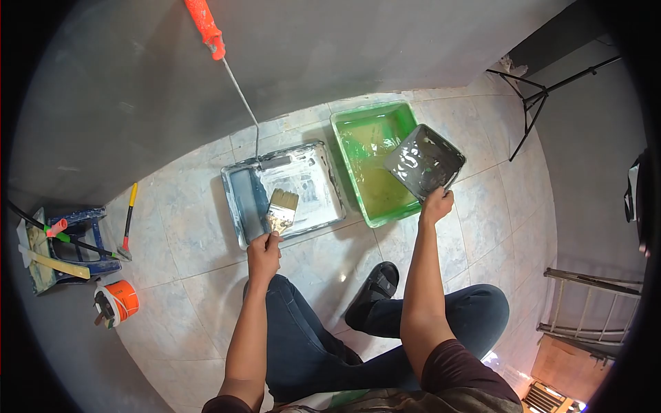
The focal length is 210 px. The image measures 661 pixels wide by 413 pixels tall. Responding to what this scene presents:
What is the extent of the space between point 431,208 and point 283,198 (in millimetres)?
387

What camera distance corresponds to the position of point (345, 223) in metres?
0.72

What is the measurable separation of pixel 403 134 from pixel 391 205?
273 millimetres

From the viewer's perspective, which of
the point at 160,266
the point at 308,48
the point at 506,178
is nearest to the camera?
the point at 308,48

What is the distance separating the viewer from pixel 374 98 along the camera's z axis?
765 mm

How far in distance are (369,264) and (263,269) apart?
0.43 metres

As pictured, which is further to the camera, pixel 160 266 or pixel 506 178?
pixel 506 178

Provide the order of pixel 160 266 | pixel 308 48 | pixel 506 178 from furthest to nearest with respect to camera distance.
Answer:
pixel 506 178, pixel 160 266, pixel 308 48

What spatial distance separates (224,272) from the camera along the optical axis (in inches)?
26.46

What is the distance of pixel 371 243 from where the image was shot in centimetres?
73.8

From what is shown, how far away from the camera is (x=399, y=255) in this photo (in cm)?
74.6

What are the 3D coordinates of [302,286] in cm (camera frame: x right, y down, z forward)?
(-9.9, 29.6, 70.7)

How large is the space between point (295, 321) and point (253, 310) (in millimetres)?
164

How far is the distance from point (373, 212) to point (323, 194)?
0.18 metres

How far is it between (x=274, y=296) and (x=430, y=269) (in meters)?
0.42

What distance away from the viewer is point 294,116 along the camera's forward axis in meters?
0.73

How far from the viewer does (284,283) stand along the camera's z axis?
0.58 meters

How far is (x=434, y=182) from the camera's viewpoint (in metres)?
0.60

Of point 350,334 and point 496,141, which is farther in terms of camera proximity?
point 496,141

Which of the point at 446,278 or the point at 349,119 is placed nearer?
the point at 349,119

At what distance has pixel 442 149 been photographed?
58.8 centimetres

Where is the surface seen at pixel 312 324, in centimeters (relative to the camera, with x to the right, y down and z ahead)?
(-5.4, 36.0, 55.1)

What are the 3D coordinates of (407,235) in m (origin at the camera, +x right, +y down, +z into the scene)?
(0.292, 0.122, 0.753)
